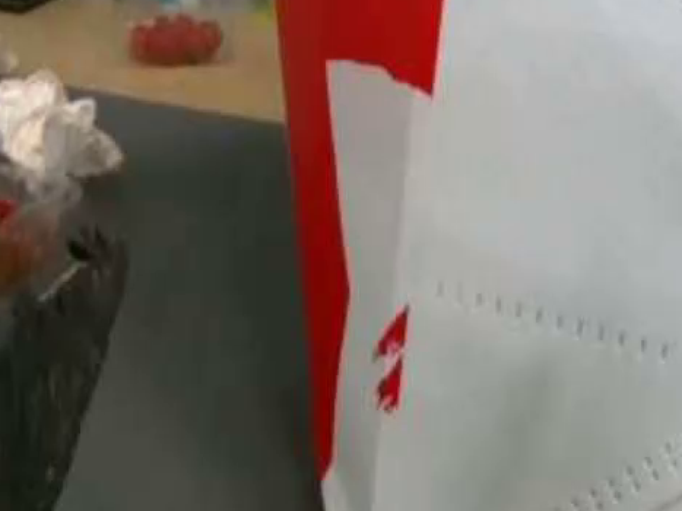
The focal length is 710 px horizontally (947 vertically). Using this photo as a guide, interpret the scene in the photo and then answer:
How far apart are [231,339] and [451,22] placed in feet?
0.66

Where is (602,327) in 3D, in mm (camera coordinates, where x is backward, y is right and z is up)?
(-171, 64, -13)

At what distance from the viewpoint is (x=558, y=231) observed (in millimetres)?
168

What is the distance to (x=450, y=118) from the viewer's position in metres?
0.17

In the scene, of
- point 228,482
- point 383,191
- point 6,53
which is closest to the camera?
point 383,191

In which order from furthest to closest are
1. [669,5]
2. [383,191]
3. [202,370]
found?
[202,370] > [383,191] > [669,5]

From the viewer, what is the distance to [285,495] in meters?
0.27

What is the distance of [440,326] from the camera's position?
181 millimetres

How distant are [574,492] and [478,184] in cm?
6.7

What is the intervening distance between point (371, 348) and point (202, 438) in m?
0.12

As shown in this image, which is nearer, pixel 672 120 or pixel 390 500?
pixel 672 120

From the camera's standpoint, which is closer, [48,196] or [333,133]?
[333,133]

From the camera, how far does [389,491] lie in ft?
0.65

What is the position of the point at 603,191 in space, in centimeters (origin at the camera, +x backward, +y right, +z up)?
(-16.4, 6.1, 1.1)

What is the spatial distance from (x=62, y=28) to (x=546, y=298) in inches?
24.47

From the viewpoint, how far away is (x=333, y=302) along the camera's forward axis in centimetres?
21.3

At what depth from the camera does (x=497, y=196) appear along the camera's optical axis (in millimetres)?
170

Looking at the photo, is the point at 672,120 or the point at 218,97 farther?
the point at 218,97

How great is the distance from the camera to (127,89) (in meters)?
0.58

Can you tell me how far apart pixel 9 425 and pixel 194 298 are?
266mm

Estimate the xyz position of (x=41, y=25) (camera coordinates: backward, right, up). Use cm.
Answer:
(-68.4, -28.3, 16.3)

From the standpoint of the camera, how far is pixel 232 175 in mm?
470

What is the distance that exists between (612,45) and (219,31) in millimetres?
524
